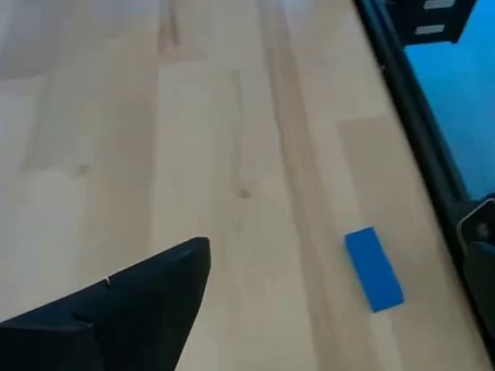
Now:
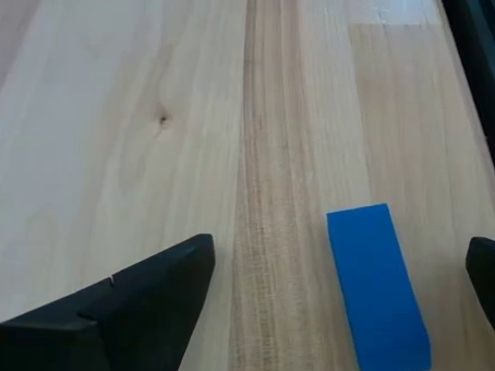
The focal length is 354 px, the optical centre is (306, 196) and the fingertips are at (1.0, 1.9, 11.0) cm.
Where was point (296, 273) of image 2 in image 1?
[334, 268]
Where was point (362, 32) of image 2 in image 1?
[345, 125]
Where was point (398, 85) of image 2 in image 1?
[371, 157]
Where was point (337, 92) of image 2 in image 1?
[337, 166]
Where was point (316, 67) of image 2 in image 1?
[323, 152]
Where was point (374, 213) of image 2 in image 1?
[366, 231]
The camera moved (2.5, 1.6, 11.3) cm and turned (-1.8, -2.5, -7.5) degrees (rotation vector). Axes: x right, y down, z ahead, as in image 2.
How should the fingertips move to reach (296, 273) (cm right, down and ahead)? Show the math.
Same point in image 1: (334, 268)
Lens distortion: small
With the camera's turn undone = (334, 268) rotated by (1.8, 2.5, 7.5) degrees = (340, 261)
Shift in x = 340 - 296 = 44 px
Pixels from centre = 340 - 306 = 34 px
Depth = (focal length * move right - pixels from centre * move ahead) / shift = (354 * 2.5 - 34 * 11.3) / 44 = (885 - 384.2) / 44 = 500.8 / 44 = 11.4 cm
Right of the camera = (x - centre x) * depth / focal length = (296 - 306) * 11.4 / 354 = -0.3 cm
Down from the camera = (y - centre y) * depth / focal length = (273 - 196) * 11.4 / 354 = 2.5 cm
From the fingertips = (right, down, depth) - fingertips = (-0.3, 2.5, 11.4) - (1.0, 1.9, 11.0) = (-1.3, 0.6, 0.4) cm
Between the fingers? yes
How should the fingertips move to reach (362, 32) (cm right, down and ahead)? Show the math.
Same point in image 1: (345, 125)
Lens distortion: small
With the camera's turn undone = (345, 125) rotated by (1.8, 2.5, 7.5) degrees = (371, 120)
Shift in y = 120 - 32 = 88 px
Pixels from centre = 120 - 196 = -76 px
Depth = (focal length * move down - pixels from centre * move ahead) / shift = (354 * 1.6 - (-76) * 11.3) / 88 = (566.4 - (-858.8)) / 88 = 1425.2 / 88 = 16.2 cm
Right of the camera = (x - centre x) * depth / focal length = (362 - 306) * 16.2 / 354 = 2.6 cm
Down from the camera = (y - centre y) * depth / focal length = (32 - 196) * 16.2 / 354 = -7.5 cm
From the fingertips = (right, down, depth) - fingertips = (2.6, -7.5, 16.2) - (1.0, 1.9, 11.0) = (1.6, -9.4, 5.2) cm
Between the fingers? no
